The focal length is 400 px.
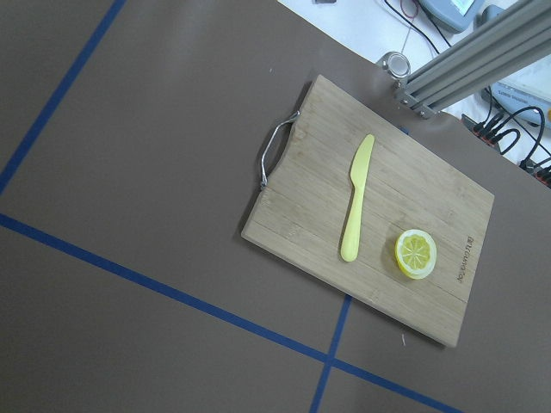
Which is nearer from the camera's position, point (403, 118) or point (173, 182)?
point (173, 182)

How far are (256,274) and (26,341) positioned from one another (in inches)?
9.25

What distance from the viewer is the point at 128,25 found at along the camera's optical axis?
45.7 cm

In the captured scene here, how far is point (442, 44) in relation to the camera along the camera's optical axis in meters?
0.74

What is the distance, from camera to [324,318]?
48.7cm

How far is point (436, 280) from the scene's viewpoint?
54.1 cm

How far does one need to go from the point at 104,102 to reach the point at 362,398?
456mm

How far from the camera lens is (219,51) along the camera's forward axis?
0.49 m

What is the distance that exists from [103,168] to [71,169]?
0.03 meters

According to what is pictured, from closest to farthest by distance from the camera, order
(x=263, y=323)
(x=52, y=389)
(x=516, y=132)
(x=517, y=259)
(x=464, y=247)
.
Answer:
1. (x=52, y=389)
2. (x=263, y=323)
3. (x=464, y=247)
4. (x=517, y=259)
5. (x=516, y=132)

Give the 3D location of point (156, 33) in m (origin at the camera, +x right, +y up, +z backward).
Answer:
(-0.140, 0.205, -0.467)

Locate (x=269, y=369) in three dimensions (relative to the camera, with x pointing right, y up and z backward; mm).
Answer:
(-8, -182, -453)

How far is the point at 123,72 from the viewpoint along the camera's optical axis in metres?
0.45

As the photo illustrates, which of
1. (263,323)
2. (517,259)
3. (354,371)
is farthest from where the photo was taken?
(517,259)

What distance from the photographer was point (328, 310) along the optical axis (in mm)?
492

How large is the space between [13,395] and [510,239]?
671 mm

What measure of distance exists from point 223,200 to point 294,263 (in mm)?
112

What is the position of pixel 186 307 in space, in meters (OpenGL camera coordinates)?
(-0.096, -0.106, -0.431)

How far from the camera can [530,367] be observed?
0.60 m

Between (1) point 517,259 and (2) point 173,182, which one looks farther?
(1) point 517,259

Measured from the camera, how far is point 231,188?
471mm

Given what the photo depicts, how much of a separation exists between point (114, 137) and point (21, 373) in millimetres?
246

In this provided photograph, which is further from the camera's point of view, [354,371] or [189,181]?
[354,371]
